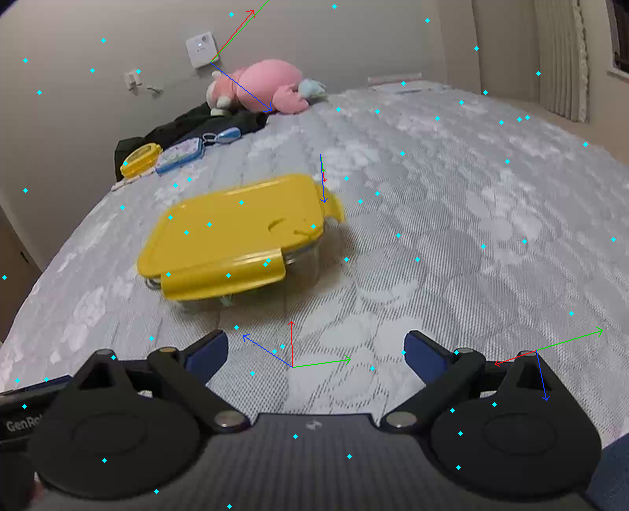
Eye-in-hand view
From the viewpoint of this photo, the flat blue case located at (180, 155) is 73.5 centimetres away.
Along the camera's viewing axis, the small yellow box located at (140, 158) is 79.9 centimetres out.
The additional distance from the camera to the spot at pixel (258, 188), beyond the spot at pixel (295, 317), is 7.1 centimetres.
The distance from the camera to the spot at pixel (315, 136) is 66.7 centimetres.
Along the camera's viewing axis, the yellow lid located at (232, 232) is 27.4 centimetres out.
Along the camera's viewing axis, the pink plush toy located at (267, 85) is 91.1 centimetres out.
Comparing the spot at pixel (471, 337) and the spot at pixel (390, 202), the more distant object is the spot at pixel (390, 202).
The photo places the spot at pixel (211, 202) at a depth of 32.9 centimetres.
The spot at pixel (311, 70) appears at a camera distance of 114.4 centimetres.
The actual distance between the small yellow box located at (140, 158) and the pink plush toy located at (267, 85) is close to 51.7 centimetres.
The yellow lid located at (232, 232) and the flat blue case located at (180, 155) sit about 62.0 centimetres from each other.
